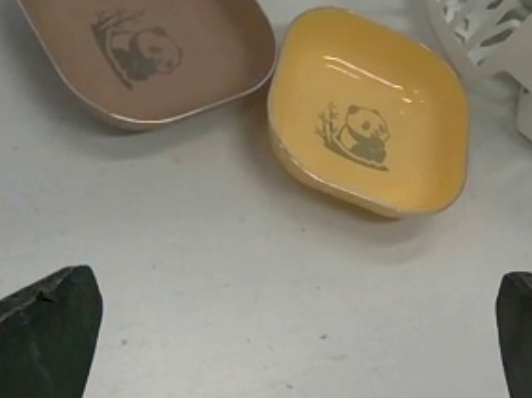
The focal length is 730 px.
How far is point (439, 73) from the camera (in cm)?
52.3
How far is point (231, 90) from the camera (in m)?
0.467
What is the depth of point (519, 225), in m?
0.536
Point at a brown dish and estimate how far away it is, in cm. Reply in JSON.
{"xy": [151, 28], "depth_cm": 46.9}
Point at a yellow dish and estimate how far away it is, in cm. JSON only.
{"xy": [365, 105], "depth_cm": 52.0}
